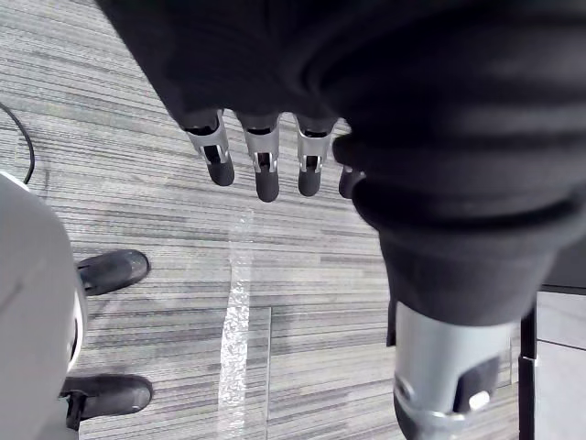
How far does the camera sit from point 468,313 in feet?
0.209

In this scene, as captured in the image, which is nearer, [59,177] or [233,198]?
[59,177]

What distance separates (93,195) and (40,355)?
443 mm

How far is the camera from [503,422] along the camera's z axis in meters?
1.034

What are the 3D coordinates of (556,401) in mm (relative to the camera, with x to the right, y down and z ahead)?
(875, 586, 936)

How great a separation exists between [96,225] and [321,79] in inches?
22.13

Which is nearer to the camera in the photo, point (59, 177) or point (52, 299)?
point (52, 299)

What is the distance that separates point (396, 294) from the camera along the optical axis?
74 millimetres

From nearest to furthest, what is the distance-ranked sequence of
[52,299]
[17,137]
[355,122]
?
[355,122] → [52,299] → [17,137]

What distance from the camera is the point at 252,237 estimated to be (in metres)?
0.628

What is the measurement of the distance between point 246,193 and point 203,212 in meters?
0.104

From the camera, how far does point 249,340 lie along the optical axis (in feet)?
2.006

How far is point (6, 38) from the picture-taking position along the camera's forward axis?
1.454ft

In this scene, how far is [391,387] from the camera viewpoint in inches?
31.46

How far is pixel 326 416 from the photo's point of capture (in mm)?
692

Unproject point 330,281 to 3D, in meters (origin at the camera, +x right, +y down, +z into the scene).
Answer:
(0.079, 0.135, 0.720)

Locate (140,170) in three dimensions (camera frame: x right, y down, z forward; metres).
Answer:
(-0.301, -0.111, 0.529)

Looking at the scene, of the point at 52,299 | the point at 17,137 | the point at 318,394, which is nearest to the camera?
the point at 52,299

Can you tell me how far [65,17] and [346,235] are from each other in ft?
2.360

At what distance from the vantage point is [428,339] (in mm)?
71

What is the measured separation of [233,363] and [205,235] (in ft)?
0.911

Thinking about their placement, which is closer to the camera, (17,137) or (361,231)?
(17,137)

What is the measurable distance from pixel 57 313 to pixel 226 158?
0.407 feet
